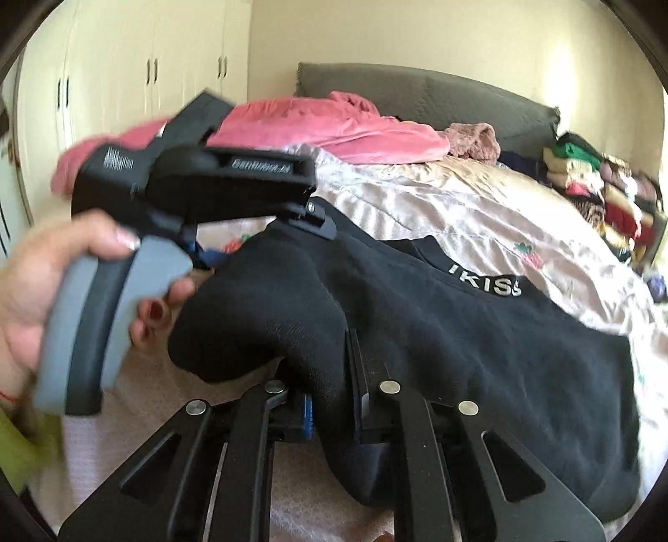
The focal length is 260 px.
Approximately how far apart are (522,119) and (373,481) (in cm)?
209.0

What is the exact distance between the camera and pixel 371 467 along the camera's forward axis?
0.09m

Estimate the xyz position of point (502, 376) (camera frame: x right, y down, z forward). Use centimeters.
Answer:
(11.5, 6.9, 13.5)

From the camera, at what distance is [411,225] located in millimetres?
322

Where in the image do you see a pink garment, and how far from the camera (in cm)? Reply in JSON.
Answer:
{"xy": [334, 129], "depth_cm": 70.8}

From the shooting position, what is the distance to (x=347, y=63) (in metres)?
1.64

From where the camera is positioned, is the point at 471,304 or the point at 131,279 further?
the point at 471,304

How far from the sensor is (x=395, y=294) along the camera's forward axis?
0.18m

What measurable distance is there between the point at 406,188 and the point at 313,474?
18.72 inches

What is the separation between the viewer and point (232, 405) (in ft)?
0.23

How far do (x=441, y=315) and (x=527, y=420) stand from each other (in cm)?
10.2

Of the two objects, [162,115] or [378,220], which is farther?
[162,115]

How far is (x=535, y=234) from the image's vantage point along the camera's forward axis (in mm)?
356

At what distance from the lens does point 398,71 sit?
4.725 ft

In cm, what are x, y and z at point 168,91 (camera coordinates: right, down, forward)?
(-135.2, -150.6, 138.5)

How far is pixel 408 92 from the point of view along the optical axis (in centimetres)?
148.3

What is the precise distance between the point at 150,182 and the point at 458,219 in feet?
1.26

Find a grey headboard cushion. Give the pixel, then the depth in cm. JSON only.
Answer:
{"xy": [439, 96], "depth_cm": 140.4}

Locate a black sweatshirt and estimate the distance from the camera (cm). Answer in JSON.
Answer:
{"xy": [480, 334], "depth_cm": 16.4}

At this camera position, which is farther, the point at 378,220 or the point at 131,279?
the point at 378,220
